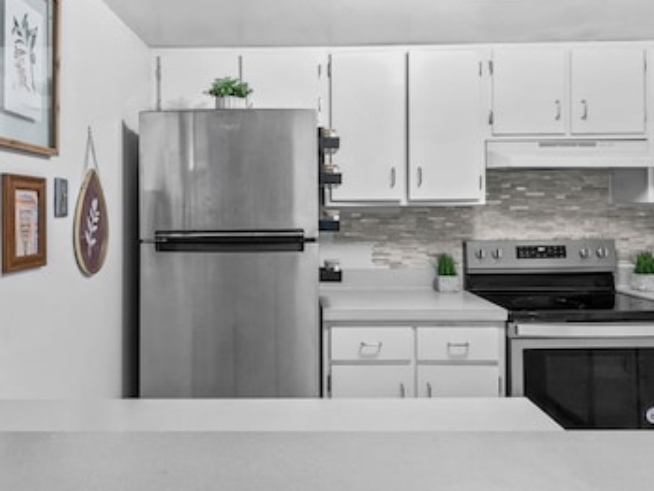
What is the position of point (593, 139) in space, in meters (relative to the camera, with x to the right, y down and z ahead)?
(1.34, -0.55, 3.11)

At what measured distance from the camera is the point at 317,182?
8.54 ft

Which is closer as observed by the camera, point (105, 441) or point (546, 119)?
point (105, 441)

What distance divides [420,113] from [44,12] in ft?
6.29

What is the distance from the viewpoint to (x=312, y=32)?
2.77 meters

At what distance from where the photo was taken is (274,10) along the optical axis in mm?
2436

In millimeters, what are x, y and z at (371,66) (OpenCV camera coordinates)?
(224, -922, 3005)

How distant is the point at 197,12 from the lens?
2.42 m

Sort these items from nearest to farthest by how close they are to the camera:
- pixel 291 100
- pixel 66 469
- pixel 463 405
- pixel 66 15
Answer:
pixel 66 469 < pixel 463 405 < pixel 66 15 < pixel 291 100

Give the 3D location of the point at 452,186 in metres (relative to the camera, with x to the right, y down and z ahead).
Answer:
(0.63, -0.31, 3.06)

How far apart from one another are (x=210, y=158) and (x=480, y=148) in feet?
4.57

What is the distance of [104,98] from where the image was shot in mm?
2254

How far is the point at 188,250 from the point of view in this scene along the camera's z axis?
100 inches

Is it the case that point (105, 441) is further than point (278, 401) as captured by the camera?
No

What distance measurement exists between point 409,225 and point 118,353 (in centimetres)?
169

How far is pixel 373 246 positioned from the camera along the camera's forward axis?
337 centimetres

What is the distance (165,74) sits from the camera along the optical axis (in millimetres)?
2951

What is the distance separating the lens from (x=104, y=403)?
144 centimetres

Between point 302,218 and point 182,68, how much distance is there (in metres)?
1.09

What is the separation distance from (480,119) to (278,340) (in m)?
1.52

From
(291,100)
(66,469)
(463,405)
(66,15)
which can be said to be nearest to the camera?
(66,469)

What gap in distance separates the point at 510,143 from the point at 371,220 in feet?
2.72

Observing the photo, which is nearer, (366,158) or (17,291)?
(17,291)
